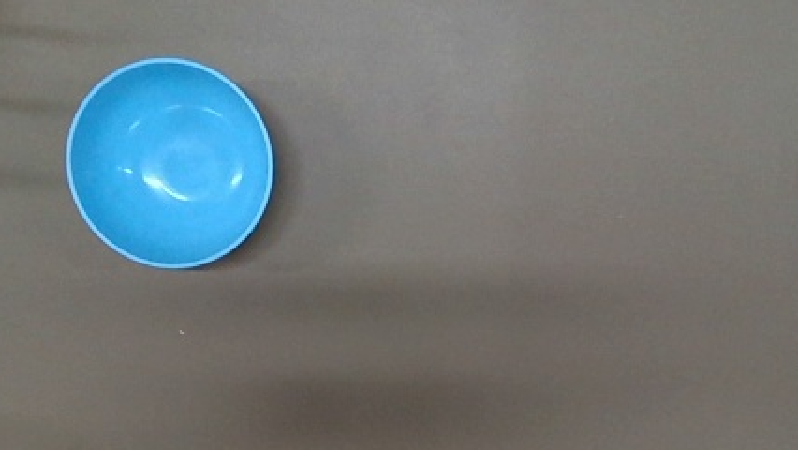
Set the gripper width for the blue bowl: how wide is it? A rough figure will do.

13 centimetres

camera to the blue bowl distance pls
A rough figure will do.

51 centimetres

